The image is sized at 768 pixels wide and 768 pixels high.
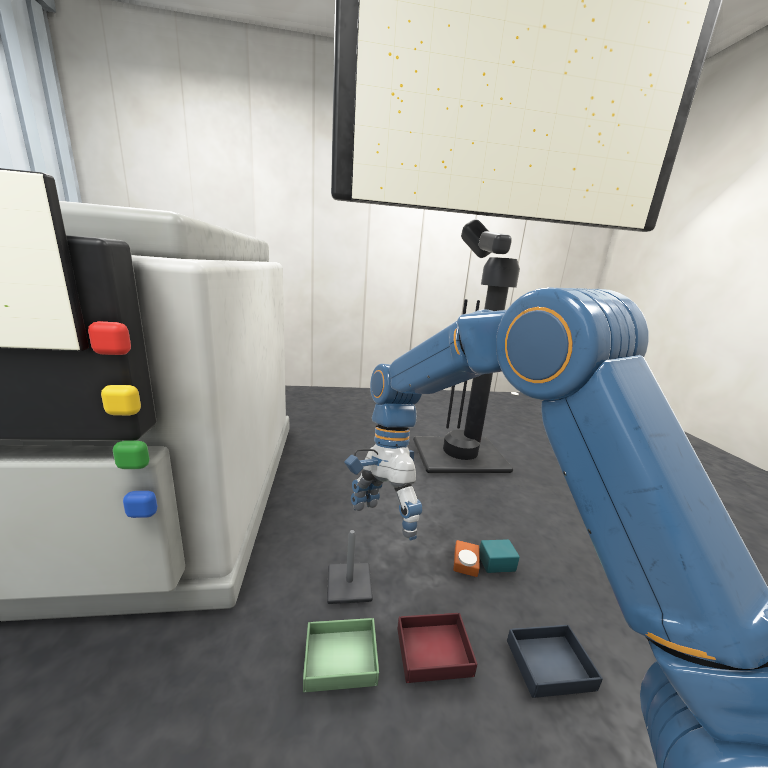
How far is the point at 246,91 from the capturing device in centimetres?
243.6

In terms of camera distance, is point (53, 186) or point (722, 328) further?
point (722, 328)

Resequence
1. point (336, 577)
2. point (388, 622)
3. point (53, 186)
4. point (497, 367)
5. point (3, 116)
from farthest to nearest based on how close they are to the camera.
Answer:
point (3, 116) > point (336, 577) > point (388, 622) > point (53, 186) > point (497, 367)

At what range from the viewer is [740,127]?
6.913 ft

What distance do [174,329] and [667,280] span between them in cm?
322.1

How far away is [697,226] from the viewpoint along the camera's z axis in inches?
92.26

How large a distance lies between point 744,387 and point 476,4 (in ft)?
8.065

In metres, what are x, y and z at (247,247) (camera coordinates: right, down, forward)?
(-0.364, -0.364, 0.917)

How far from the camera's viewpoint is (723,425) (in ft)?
7.052

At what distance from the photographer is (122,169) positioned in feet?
8.191

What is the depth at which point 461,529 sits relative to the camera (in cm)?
99.7

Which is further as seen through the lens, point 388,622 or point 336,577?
point 336,577

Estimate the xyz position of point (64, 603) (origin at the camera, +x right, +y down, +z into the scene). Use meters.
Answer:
(-0.616, 0.423, 0.663)

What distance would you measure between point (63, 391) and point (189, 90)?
2948 mm

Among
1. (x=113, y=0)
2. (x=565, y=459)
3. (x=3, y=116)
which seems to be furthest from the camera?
(x=113, y=0)

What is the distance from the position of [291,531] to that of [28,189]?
0.846m

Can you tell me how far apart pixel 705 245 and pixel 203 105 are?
3.577 m

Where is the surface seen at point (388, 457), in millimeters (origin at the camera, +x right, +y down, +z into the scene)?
(7, 119, 558)

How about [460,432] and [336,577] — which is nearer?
[336,577]

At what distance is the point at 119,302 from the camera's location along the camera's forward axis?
46.8cm

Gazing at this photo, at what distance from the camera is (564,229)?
3013 mm

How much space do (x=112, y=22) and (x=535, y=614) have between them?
384.6cm

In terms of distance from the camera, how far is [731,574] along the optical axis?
227 millimetres
